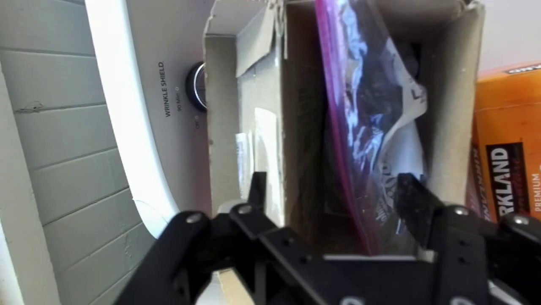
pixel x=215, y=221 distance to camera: 12.1 cm.
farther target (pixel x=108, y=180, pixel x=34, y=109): Pixel x=108, y=180.
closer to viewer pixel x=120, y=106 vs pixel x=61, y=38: Pixel x=120, y=106.
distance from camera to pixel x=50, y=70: 48.3 cm.
